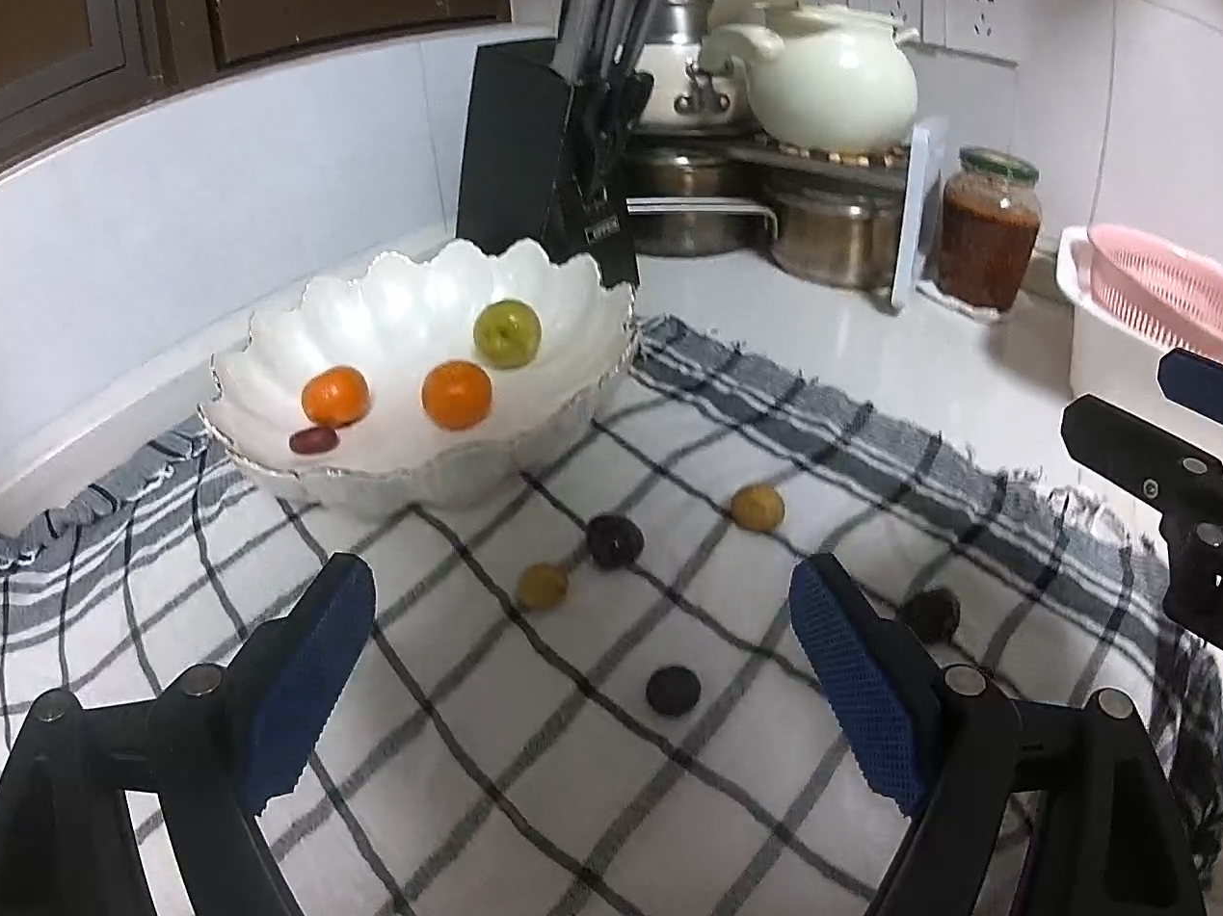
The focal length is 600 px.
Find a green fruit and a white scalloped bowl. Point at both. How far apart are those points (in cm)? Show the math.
Green fruit: pixel (507, 333), depth ≈ 40.3 cm
White scalloped bowl: pixel (358, 487), depth ≈ 25.7 cm
Gap across the image ≈ 10.0 cm
Depth gap = 40.3 − 25.7 = 14.6 cm
Distance = √(gap across the image² + depth gap²) = √(10.0² + 14.6²) = 17.7 cm
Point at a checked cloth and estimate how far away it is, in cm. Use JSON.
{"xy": [492, 805], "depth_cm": 18.7}
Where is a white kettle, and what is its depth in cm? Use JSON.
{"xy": [830, 83], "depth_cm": 39.6}
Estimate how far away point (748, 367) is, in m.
0.415
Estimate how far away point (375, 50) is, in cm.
44.1
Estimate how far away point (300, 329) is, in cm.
42.2
